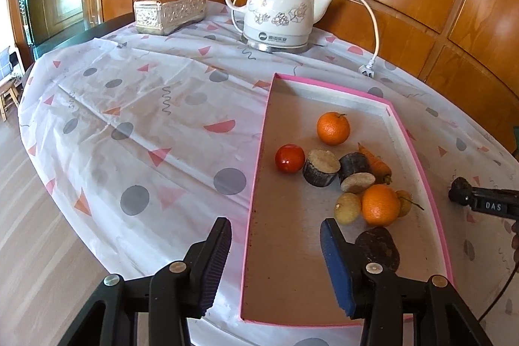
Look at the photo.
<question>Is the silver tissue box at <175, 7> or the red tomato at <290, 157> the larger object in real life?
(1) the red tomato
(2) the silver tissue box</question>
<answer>2</answer>
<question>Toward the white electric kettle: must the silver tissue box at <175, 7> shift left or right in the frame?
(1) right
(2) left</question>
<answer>1</answer>
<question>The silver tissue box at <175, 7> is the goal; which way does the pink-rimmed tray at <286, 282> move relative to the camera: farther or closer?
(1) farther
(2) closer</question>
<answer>1</answer>
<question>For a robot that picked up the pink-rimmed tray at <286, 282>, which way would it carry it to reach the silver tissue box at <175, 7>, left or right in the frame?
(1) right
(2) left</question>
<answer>2</answer>
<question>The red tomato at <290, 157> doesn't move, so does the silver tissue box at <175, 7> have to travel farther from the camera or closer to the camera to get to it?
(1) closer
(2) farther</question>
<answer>1</answer>
